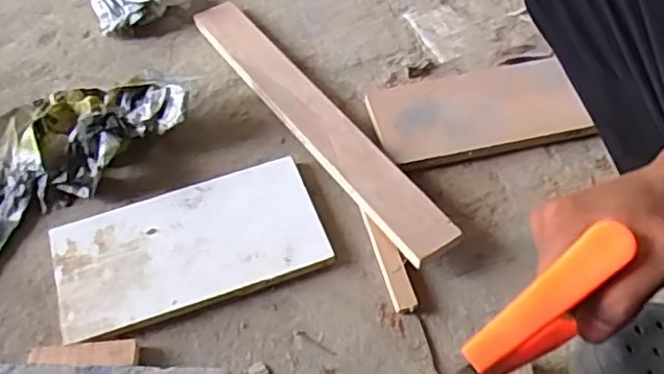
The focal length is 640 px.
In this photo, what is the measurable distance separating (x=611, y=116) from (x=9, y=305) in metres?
0.585

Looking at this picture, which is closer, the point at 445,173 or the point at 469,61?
the point at 445,173

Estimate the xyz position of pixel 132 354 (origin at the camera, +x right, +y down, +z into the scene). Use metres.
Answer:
(-0.189, 0.158, 0.594)

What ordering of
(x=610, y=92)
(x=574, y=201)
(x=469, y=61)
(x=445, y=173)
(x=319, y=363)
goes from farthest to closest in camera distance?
(x=469, y=61), (x=445, y=173), (x=319, y=363), (x=610, y=92), (x=574, y=201)

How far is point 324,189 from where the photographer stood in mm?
720

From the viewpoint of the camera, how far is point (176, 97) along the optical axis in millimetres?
700

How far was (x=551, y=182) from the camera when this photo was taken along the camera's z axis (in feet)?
2.354

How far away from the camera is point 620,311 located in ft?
1.026

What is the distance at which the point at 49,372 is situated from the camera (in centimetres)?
51.8

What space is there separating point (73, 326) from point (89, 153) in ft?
0.644

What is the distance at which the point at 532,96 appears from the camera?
2.500 feet

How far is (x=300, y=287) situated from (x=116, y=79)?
0.373 m

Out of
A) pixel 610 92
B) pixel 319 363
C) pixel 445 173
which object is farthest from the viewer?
pixel 445 173

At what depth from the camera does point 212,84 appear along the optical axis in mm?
799

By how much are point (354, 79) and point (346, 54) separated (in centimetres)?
4.4

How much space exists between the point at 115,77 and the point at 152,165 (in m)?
0.152

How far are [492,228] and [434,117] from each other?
0.498 feet

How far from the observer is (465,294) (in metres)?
0.640

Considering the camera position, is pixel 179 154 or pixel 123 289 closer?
pixel 123 289

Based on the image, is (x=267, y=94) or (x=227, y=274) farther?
(x=267, y=94)

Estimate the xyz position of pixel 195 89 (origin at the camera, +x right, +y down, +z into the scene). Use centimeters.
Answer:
(-17.1, -12.2, 79.6)

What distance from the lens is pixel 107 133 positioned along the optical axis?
2.220 feet

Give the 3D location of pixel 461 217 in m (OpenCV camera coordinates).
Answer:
(0.139, 0.033, 0.690)
